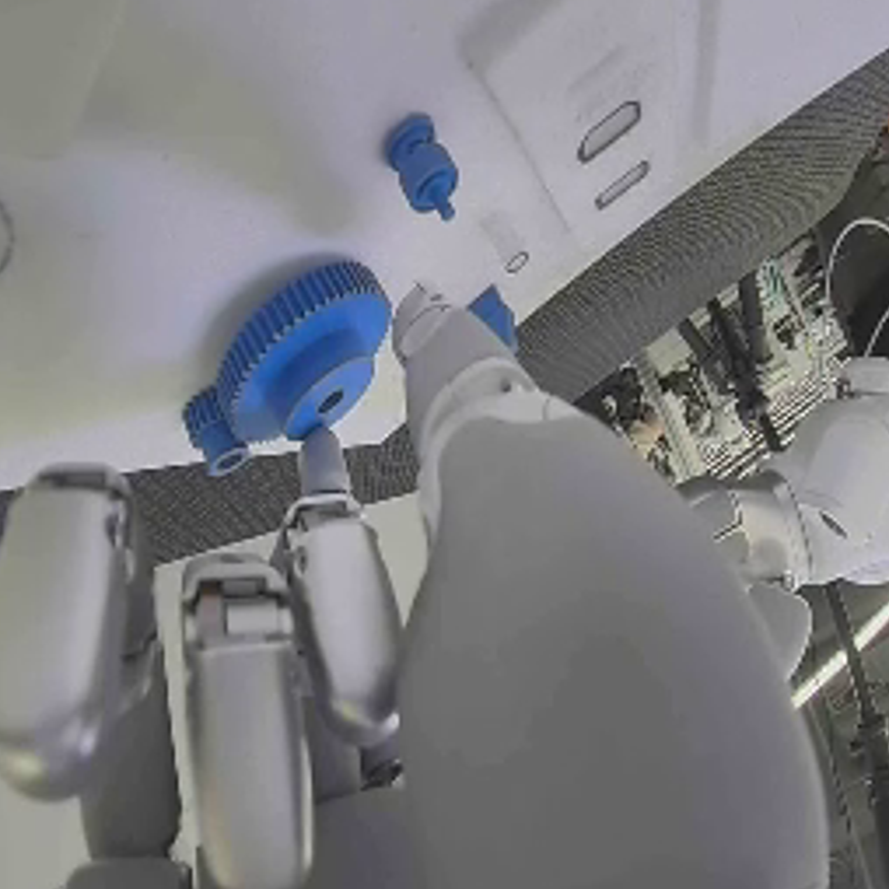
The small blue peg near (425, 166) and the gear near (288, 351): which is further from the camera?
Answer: gear
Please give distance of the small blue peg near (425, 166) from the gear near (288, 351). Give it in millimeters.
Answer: 61
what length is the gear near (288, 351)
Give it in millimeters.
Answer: 61
